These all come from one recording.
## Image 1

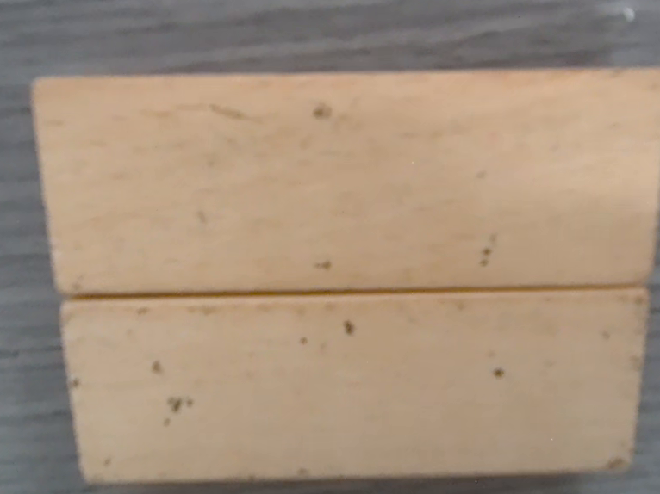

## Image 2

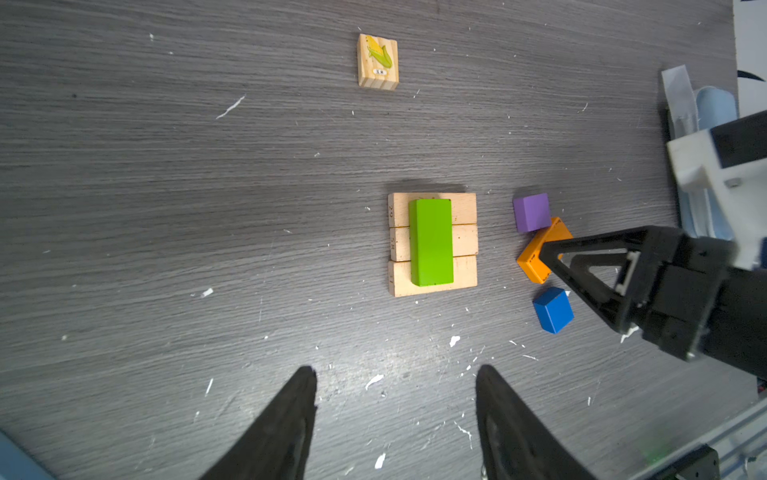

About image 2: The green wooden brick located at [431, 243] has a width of 32 millimeters.
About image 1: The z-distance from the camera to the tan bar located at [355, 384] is 75 millimeters.
